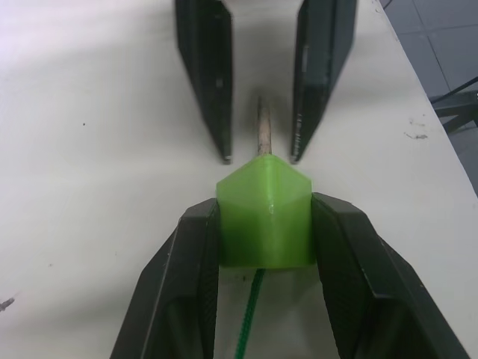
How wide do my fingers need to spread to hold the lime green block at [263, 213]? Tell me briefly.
Around 2.8 cm, I'd say.
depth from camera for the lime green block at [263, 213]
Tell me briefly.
It's 7.9 cm away.
